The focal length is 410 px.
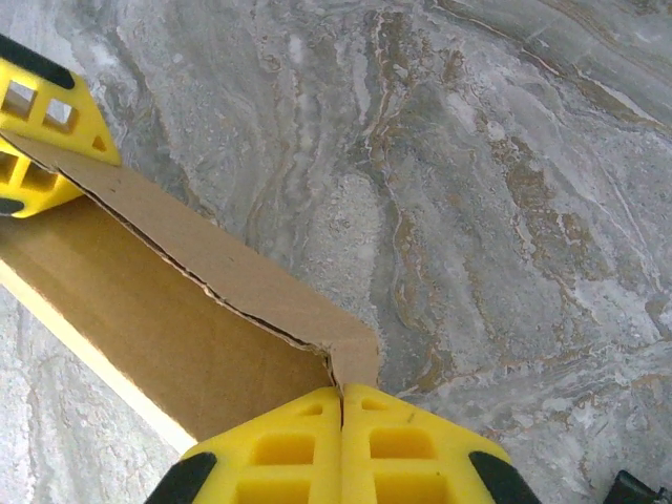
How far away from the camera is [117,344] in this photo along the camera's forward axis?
0.407ft

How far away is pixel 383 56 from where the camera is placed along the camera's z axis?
1.133 ft

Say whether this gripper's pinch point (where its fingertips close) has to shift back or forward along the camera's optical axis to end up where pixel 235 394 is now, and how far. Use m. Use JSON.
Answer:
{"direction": "forward", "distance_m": 0.025}

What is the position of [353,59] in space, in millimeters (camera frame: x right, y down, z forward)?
(14, -165, 349)

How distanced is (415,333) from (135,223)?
0.205 metres

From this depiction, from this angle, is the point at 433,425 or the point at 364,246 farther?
the point at 364,246

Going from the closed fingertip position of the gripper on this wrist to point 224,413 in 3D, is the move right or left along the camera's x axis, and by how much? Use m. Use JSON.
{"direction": "left", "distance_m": 0.033}

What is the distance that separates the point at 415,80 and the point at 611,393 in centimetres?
26.3

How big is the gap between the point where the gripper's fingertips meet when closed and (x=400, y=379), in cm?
18.6

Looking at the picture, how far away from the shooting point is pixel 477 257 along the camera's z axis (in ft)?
0.931

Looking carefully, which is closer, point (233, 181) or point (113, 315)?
point (113, 315)

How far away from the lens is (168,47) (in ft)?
1.269

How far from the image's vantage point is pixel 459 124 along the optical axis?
0.316m

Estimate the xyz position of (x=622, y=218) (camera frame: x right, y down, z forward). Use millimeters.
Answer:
(193, -23, 276)

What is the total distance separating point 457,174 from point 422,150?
3.3cm

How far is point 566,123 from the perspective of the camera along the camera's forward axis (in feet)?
0.992

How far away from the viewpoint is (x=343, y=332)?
0.331 ft

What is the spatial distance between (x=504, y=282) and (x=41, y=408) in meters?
0.347

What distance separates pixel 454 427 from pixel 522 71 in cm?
32.9

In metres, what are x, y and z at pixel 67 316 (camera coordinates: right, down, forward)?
(-0.085, 0.020, 0.129)

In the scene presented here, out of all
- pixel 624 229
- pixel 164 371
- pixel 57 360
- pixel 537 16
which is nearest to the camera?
pixel 164 371

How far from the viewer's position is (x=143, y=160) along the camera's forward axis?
1.158ft

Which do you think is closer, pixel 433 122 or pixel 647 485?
pixel 647 485

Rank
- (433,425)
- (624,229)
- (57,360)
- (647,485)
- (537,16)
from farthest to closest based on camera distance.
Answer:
(537,16) → (57,360) → (624,229) → (647,485) → (433,425)

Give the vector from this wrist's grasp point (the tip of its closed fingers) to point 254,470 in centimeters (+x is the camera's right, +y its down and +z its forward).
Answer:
(-1.3, -0.3, -3.3)

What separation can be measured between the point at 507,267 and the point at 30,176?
10.39 inches

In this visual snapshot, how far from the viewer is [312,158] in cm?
32.7
